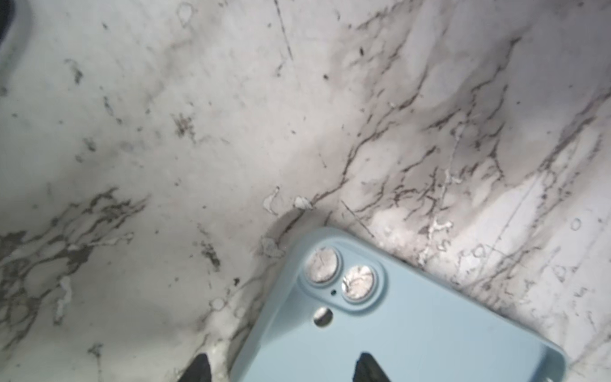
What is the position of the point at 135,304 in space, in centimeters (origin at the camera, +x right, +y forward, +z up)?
(-5.8, 9.7, -3.7)

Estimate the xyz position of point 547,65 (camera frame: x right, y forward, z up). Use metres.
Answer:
(0.097, 0.132, 0.047)

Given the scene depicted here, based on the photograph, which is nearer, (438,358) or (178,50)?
(178,50)

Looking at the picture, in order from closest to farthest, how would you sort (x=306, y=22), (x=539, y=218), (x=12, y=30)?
1. (x=12, y=30)
2. (x=306, y=22)
3. (x=539, y=218)

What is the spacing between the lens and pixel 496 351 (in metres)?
0.15

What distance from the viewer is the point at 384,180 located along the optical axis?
0.387ft

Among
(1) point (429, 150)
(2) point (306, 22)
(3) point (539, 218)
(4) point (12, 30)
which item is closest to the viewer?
(4) point (12, 30)

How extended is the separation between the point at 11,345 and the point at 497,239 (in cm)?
18.7

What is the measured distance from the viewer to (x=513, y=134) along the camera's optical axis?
132 mm

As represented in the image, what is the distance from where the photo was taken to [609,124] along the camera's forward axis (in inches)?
5.80

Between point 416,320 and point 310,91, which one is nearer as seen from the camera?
point 310,91

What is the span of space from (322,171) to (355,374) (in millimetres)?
62

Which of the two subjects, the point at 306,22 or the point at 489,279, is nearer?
the point at 306,22

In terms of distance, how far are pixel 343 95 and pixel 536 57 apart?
0.08 m

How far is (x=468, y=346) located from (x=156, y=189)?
0.15m

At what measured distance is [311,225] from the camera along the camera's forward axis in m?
0.11

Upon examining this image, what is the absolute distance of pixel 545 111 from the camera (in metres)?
0.14

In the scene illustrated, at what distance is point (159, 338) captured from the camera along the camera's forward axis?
0.330 feet

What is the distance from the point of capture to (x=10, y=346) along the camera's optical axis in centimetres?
8.7

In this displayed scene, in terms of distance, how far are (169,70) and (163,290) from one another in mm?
68

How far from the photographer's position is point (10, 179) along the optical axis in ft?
0.27

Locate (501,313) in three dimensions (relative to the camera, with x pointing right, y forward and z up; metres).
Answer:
(0.090, 0.146, -0.054)

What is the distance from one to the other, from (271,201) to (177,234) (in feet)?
0.11
